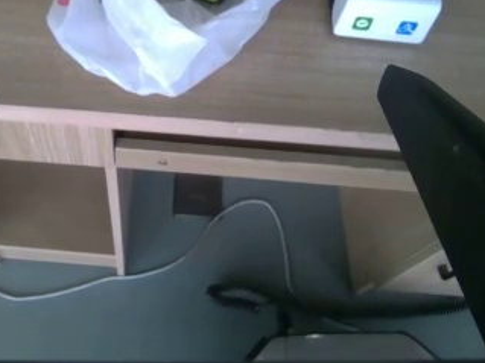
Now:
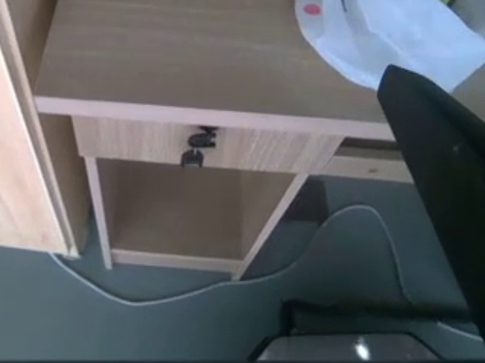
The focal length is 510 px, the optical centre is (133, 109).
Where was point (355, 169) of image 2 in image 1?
[145, 161]
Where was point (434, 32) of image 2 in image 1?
[146, 21]
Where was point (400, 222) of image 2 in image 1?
[292, 216]
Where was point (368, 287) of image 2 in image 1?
[253, 281]
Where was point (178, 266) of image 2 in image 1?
[63, 261]
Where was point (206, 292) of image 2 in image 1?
[89, 287]
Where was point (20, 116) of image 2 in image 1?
out of view
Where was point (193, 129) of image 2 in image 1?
out of view
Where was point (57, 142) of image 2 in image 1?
out of view
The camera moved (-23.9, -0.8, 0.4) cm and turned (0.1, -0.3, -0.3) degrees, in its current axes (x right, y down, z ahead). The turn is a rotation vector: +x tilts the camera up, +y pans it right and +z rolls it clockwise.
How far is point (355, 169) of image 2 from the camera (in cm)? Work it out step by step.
In image 1: (145, 161)
Lens distortion: small
With the camera's turn undone = (145, 161) rotated by (-0.1, 0.3, 0.3) degrees = (147, 162)
Shift in x = 147 - 355 = -208 px
Pixels from centre = 147 - 133 = 14 px
Depth = (focal length · move right - pixels from centre · move ahead) / shift = (510 · (-23.9) - 14 · 0.4) / (-208) = (-12189 - 5.6) / (-208) = -12194.6 / (-208) = 58.6 cm
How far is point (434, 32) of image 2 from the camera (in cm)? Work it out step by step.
In image 1: (146, 21)
Lens distortion: small
With the camera's turn undone = (146, 21) rotated by (-0.1, 0.3, 0.3) degrees = (149, 22)
Shift in x = 149 - 434 = -285 px
Pixels from centre = 149 - 133 = 16 px
Depth = (focal length · move right - pixels from centre · move ahead) / shift = (510 · (-23.9) - 16 · 0.4) / (-285) = (-12189 - 6.4) / (-285) = -12195.4 / (-285) = 42.8 cm
